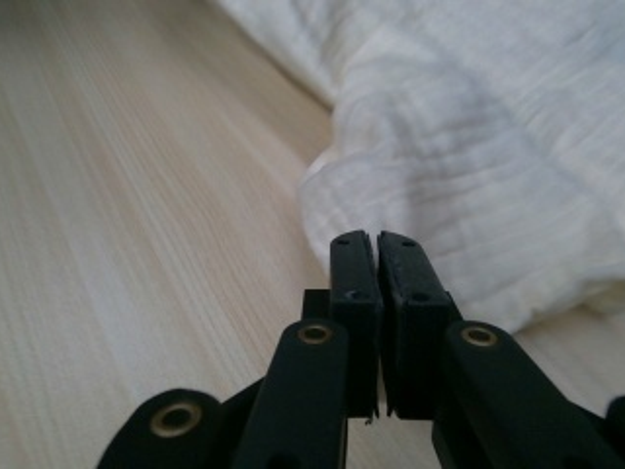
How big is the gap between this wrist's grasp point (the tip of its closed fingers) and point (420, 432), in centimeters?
5.7

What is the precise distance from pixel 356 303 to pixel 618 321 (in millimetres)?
112

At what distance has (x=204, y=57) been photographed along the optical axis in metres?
0.220

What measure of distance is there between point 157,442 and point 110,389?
105 mm

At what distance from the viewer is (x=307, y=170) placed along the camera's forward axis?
176 mm

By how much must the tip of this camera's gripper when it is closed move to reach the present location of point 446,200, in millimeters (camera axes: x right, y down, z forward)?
(32, -18, 29)

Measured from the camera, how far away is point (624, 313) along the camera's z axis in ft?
0.444

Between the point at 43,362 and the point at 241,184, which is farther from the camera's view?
the point at 241,184

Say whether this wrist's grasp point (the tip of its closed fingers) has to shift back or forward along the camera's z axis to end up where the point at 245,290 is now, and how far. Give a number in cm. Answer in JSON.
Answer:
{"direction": "forward", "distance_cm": 4.2}

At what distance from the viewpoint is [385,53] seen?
17.7 centimetres

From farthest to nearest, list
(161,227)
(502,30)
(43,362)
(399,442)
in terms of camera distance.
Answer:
(502,30) → (161,227) → (43,362) → (399,442)

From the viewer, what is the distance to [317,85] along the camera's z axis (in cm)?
19.2

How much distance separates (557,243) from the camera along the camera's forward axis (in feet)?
0.417

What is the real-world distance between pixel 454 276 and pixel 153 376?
4.04 inches

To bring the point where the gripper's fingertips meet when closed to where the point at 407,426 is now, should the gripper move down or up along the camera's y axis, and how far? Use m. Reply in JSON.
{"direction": "down", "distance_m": 0.051}

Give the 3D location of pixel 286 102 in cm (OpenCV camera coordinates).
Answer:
(-1.2, -6.1, 19.8)

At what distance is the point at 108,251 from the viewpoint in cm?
16.9

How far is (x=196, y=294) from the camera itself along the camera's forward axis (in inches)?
6.12

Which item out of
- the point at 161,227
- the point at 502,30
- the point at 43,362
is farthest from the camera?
the point at 502,30

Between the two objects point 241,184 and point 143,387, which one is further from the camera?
point 241,184

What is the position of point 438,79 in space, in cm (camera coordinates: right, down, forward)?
(4.9, -6.1, 16.4)

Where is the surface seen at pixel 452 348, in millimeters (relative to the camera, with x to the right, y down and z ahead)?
(22, 18, 66)

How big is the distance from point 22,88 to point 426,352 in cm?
24.5

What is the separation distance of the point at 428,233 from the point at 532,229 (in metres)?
0.035

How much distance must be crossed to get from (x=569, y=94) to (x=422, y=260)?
0.149m

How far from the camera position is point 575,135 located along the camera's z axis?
0.172 m

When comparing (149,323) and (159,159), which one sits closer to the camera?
(149,323)
